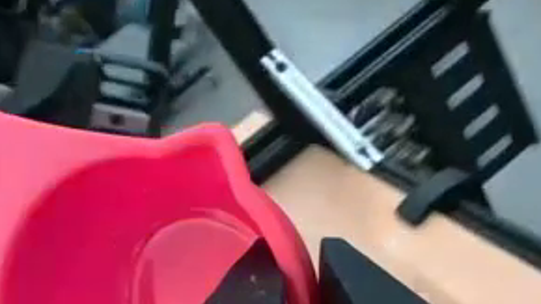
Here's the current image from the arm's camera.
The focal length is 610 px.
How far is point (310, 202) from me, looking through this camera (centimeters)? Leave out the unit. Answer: 55.8
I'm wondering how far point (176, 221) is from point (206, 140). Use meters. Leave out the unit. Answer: 0.020
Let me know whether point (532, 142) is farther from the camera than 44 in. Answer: no
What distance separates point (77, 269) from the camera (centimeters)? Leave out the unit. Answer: 11.5
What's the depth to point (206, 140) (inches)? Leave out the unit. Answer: 4.1
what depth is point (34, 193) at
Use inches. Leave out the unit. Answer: 4.4
